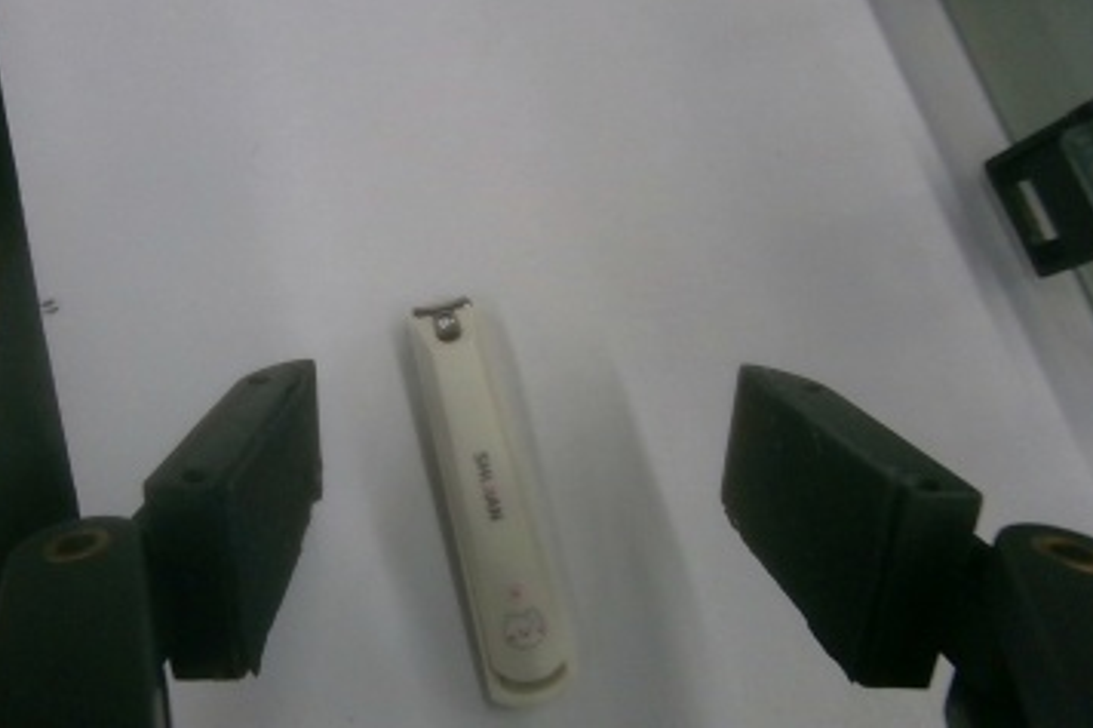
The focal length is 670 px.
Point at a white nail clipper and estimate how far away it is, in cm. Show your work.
Pixel: (511, 591)
Edges: (449, 511), (527, 494)
Apparent size = √((527 − 449)² + (511 − 494)²) = 80 px
Actual size ≈ 1.4 cm
Distance = focal length × actual size / apparent size = 670 × 1.4 / 80 = 11.7 cm
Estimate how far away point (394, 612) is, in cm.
12.3
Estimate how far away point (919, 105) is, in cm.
14.4
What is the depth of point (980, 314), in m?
0.136
